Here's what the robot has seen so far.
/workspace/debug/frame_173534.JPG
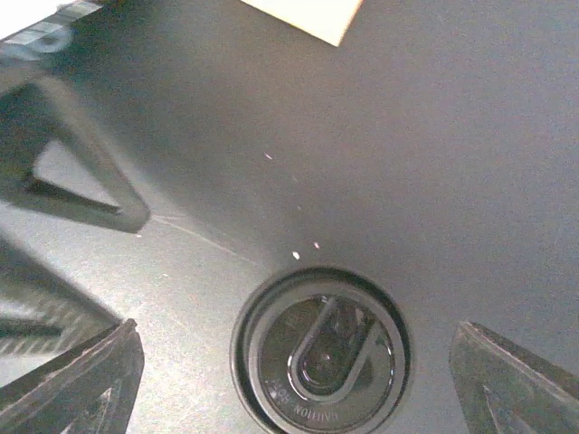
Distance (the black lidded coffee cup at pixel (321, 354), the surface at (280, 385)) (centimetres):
2.2
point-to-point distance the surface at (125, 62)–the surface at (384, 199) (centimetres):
23.6
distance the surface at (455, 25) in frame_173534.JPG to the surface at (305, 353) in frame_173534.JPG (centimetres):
30.5
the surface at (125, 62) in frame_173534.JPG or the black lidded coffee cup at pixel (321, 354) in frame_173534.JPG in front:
black lidded coffee cup at pixel (321, 354) in frame_173534.JPG
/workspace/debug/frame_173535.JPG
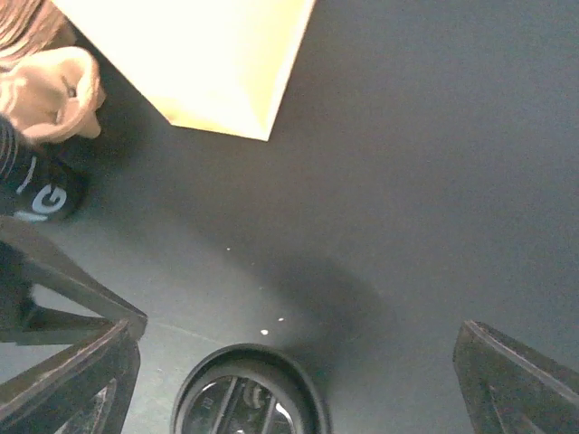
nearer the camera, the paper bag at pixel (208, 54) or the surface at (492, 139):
paper bag at pixel (208, 54)
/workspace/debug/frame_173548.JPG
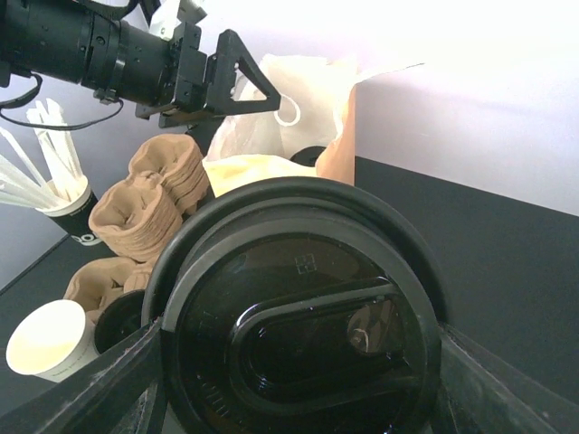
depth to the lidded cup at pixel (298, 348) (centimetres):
9.0
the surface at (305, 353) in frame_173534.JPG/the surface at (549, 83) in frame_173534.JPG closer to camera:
surface at (305, 353) in frame_173534.JPG
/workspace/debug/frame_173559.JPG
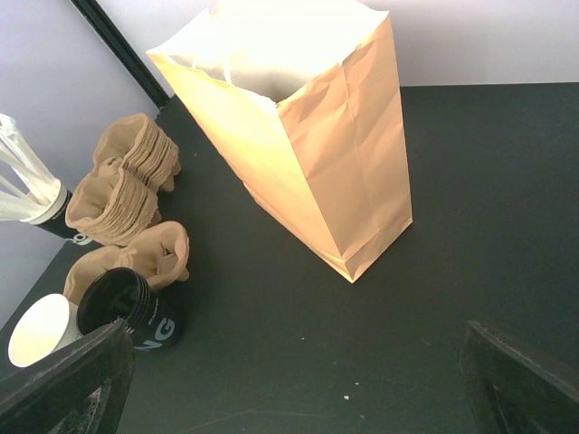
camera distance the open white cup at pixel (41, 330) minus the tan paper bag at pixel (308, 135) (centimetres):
16.9
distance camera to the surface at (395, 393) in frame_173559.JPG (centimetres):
35.2
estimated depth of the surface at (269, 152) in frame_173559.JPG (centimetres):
28.4
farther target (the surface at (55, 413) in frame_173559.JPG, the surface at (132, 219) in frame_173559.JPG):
surface at (132, 219) in frame_173559.JPG
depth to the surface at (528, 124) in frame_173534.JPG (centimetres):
29.6
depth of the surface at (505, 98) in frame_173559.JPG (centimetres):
49.7
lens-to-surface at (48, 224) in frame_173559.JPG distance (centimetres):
59.0
